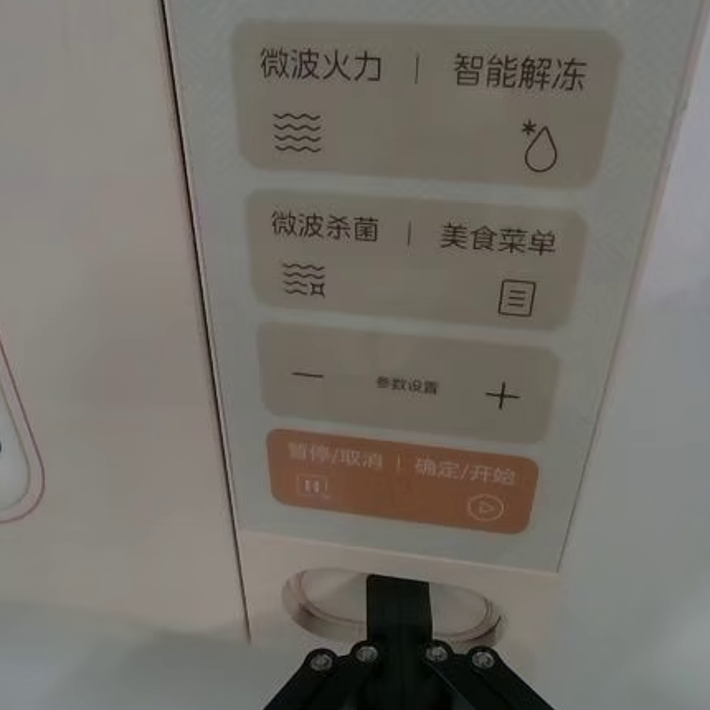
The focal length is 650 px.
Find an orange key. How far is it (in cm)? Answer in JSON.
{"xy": [398, 482], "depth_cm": 14.2}
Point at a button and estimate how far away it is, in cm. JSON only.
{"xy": [459, 608], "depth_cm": 16.3}
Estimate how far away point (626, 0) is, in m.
0.088
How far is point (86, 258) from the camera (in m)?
0.126
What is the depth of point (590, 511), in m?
0.254
